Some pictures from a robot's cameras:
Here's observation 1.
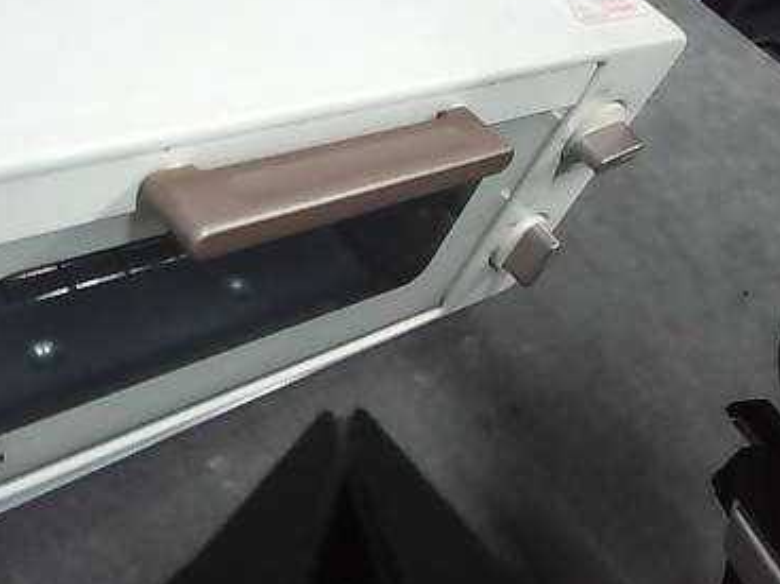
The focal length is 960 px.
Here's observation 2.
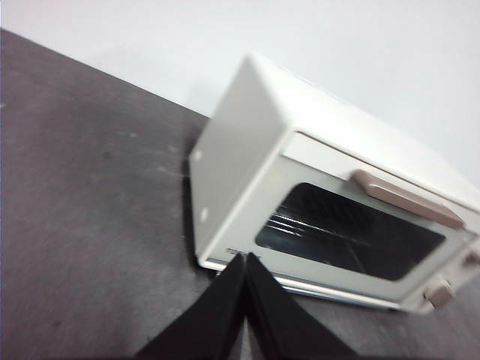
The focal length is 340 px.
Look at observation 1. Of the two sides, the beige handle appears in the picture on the left.
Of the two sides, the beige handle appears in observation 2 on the right.
